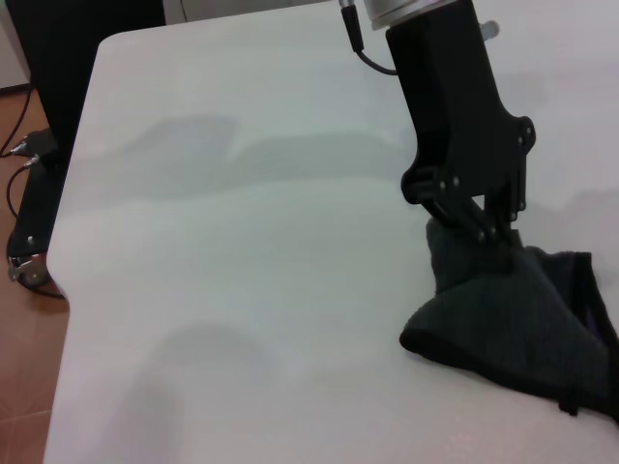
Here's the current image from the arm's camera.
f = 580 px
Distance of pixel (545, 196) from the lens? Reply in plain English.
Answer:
Its depth is about 42.4 cm.
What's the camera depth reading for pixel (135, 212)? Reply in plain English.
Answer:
44.3 cm from the camera.
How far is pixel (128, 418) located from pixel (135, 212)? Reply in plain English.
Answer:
Roughly 17.4 cm.
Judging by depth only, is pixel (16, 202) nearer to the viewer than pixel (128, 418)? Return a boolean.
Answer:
False
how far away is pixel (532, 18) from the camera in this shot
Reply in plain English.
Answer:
It's about 63.0 cm away.
